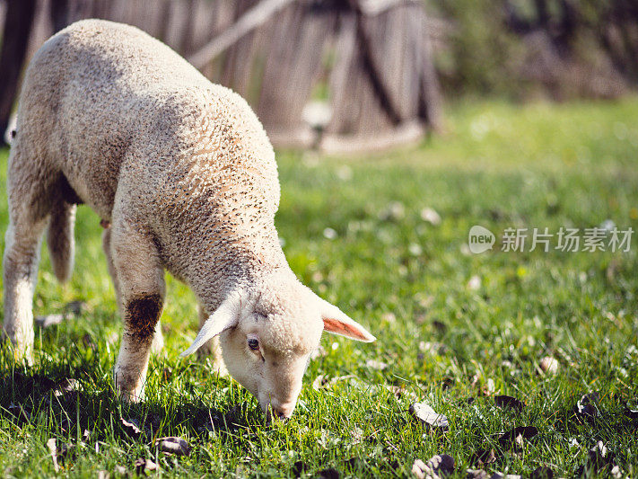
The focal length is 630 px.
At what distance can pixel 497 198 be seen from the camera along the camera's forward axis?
19.6 ft

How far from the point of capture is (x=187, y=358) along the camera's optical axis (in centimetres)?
312

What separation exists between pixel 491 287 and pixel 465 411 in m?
1.55

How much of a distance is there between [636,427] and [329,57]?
25.0 feet

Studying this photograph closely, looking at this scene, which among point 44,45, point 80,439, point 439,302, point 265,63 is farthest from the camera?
point 265,63

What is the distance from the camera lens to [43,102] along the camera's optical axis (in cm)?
298

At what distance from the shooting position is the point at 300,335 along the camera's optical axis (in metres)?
2.31

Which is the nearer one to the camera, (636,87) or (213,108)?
(213,108)

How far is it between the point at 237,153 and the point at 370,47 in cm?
604

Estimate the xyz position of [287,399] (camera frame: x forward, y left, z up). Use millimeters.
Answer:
(2405, 120, -609)

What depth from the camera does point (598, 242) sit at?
4.95m

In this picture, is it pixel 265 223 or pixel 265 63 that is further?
pixel 265 63

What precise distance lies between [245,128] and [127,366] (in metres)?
1.12

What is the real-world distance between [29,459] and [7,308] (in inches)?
42.7

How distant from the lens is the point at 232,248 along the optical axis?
2.51 meters

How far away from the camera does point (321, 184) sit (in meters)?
6.09

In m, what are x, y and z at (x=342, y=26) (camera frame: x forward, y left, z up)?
(7.75, -0.29, 2.61)

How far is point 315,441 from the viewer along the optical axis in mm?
2527

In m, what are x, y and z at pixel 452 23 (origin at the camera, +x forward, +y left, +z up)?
(12.16, -2.57, 4.13)

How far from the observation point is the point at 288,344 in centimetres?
230

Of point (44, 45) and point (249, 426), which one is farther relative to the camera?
point (44, 45)

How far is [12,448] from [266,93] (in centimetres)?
529

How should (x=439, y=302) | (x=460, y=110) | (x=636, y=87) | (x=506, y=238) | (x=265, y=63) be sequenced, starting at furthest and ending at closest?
(x=636, y=87) > (x=460, y=110) > (x=265, y=63) > (x=506, y=238) > (x=439, y=302)
